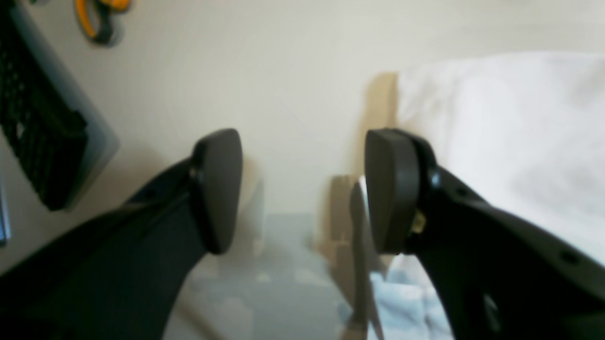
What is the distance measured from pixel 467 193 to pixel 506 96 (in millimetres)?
116

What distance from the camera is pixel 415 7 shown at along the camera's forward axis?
18.6 cm

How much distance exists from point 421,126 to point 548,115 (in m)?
0.064

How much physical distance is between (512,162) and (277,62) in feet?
0.587

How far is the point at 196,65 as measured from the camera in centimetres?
27.8

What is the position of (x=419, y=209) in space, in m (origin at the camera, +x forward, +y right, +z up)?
(0.086, 0.034, -0.012)

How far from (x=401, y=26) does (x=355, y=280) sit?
179mm

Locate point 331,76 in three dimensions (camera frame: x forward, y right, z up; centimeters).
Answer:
(21.7, 2.2, 6.9)

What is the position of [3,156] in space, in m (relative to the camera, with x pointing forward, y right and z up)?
(0.458, -0.459, 0.020)

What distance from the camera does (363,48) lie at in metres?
0.204

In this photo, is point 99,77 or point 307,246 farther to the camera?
point 99,77

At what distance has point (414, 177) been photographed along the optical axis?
0.273 feet

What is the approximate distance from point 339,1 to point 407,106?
94 mm

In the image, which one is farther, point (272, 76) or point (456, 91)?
point (272, 76)

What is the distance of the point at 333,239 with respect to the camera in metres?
0.223

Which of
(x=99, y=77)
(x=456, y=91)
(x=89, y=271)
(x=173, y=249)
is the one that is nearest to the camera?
(x=89, y=271)

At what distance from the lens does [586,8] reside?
5.72 inches

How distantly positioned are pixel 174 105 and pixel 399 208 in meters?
0.271

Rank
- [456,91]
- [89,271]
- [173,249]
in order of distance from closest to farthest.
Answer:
[89,271]
[173,249]
[456,91]

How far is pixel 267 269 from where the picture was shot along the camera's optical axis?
253 mm

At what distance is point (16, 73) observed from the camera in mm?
342

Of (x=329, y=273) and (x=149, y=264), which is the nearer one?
(x=149, y=264)

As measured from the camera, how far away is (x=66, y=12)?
0.357 m
